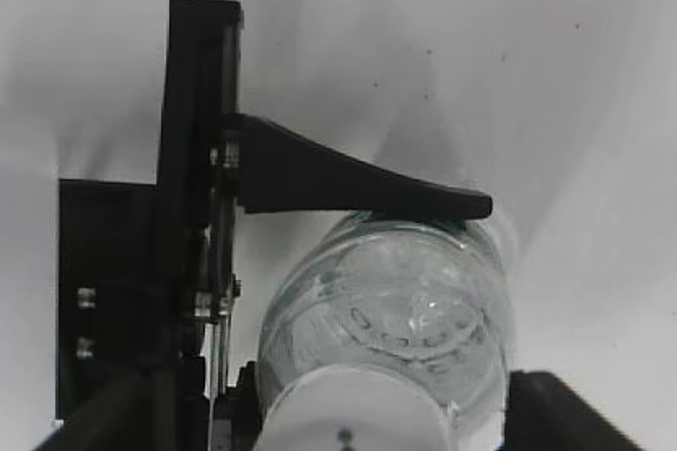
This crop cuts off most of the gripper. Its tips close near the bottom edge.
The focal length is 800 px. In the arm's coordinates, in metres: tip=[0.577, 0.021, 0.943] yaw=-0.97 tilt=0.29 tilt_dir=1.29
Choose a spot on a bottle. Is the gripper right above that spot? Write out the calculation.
Bottle: pixel (386, 349)
Spot straight below the gripper: (329, 434)
Error right in the picture ≈ 0.004 m
Error up in the picture ≈ -0.001 m
Picture right, in the arm's axes = (cos(yaw), sin(yaw)) = (cos(-0.97), sin(-0.97)) = (0.565, -0.825)
Picture up, in the arm's axes = (-sin(yaw), cos(yaw)) = (0.825, 0.565)
Move = error right * picture right + error up * picture up = 0.004 * (0.565, -0.825) + (-0.001) * (0.825, 0.565) = (0.001, -0.004) m
New position = tip + move = (0.577, 0.021) + (0.001, -0.004) = (0.578, 0.017) m
Distance to move = sqrt(0.001^2 + (-0.004)^2) = 0.004 m
Lined up (within 0.02 m)? 0.004 < 0.02, so yes
